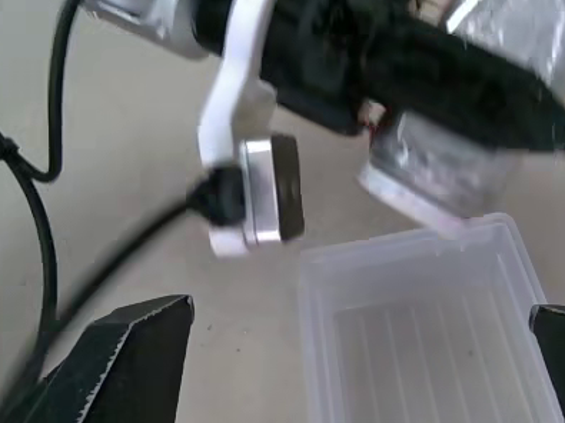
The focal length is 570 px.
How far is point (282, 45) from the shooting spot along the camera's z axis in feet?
0.57

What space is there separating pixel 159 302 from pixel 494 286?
0.710ft

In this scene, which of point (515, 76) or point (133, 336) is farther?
point (515, 76)

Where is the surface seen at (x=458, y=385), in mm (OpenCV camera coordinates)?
(80, 79, 248)

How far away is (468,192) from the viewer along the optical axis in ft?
0.58

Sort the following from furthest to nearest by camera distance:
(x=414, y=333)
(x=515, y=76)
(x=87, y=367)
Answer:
1. (x=414, y=333)
2. (x=515, y=76)
3. (x=87, y=367)

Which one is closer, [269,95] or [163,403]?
[163,403]

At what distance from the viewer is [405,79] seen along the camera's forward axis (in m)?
0.17

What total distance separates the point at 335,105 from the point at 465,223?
0.06m

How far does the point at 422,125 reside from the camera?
0.568 ft

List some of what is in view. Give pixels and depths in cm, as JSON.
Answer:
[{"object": "box", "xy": [432, 350], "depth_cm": 26.1}]

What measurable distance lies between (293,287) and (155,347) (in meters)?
0.22

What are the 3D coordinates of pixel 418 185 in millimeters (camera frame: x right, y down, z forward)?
(43, -8, 179)

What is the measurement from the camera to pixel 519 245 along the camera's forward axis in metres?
0.26

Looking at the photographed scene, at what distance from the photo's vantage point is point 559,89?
167 mm

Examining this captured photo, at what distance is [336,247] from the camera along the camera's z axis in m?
0.30

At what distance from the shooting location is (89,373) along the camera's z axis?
0.219 feet

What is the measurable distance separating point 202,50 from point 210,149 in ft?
0.17
